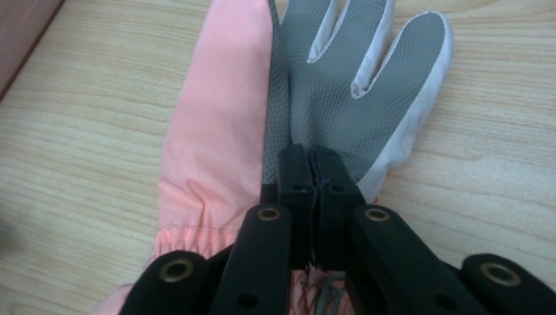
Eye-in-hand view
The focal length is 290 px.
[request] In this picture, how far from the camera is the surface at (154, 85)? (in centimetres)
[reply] 18.2 cm
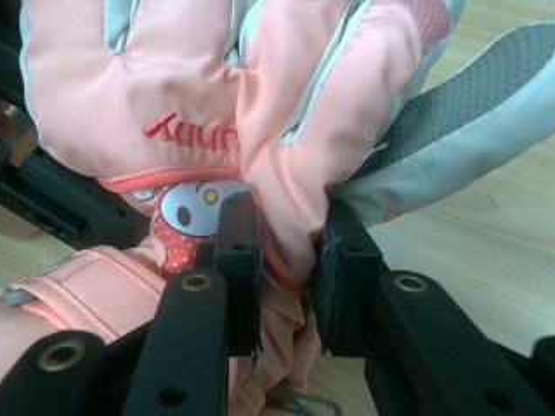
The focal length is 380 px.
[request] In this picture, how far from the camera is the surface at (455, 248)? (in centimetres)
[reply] 22.0 cm
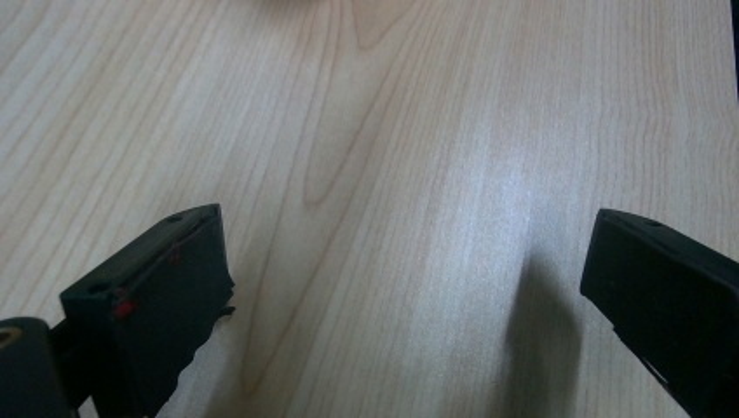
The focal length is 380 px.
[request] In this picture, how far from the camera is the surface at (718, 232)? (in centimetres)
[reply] 11.1 cm
